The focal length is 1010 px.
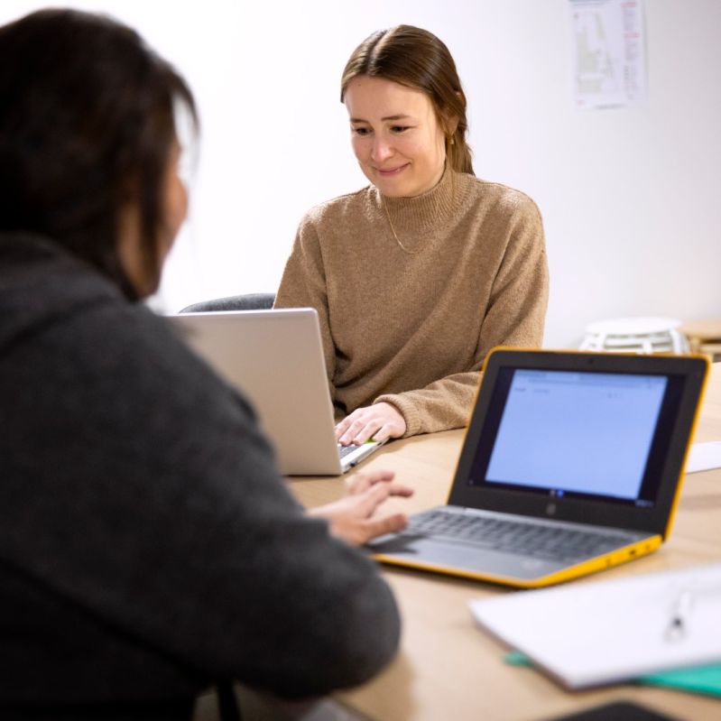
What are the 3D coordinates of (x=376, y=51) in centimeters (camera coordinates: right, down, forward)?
(3, -62, 202)

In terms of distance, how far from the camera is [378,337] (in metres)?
2.11

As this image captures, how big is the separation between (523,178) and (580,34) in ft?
2.18

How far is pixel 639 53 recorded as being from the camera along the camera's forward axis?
445 cm

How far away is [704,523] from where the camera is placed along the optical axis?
119 cm

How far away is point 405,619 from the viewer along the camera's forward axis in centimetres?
99

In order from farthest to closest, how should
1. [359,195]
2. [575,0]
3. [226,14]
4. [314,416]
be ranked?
[575,0]
[226,14]
[359,195]
[314,416]

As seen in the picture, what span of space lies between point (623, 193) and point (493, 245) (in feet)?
8.79

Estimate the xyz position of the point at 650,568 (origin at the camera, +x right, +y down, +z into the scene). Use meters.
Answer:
(0.30, 0.22, 1.06)

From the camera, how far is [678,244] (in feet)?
15.4

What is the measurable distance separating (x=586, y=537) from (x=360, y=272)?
1.13m

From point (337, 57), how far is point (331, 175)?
436 millimetres

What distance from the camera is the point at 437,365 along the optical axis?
6.81ft

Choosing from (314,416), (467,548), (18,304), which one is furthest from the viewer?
(314,416)

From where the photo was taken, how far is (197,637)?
0.73m

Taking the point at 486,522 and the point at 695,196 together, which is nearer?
the point at 486,522

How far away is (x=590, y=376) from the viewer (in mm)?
1218

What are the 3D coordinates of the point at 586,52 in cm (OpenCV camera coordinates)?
(97, -132, 434)

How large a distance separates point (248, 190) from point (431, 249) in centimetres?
173

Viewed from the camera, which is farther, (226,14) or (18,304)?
(226,14)

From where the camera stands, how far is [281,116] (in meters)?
3.72

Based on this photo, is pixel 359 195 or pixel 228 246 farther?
pixel 228 246

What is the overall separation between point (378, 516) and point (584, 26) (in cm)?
355
